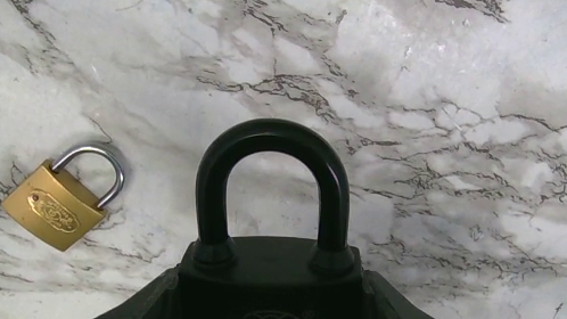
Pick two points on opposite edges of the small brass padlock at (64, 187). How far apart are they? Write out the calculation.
Actual size ≈ 3.6 cm
Opposite edges: (42, 163), (97, 222)
Apparent size = √((97 − 42)² + (222 − 163)²) = 81 px
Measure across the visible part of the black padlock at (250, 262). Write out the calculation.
Actual size ≈ 5.3 cm
Opposite edges: (181, 262), (360, 262)
Apparent size = 360 − 181 = 179 px
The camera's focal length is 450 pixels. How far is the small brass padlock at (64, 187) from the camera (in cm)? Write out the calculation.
Depth = focal length × actual size / apparent size = 450 × 3.6 / 81 = 20.0 cm
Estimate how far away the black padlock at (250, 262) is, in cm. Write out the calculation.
Depth = focal length × actual size / apparent size = 450 × 5.3 / 179 = 13.3 cm
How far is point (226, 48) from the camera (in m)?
0.197
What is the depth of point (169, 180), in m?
0.223
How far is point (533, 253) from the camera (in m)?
0.278
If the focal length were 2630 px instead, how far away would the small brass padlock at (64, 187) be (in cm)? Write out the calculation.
Depth = focal length × actual size / apparent size = 2630 × 3.6 / 81 = 116.9 cm
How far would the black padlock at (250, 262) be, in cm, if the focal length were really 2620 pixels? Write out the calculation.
Depth = focal length × actual size / apparent size = 2620 × 5.3 / 179 = 77.6 cm
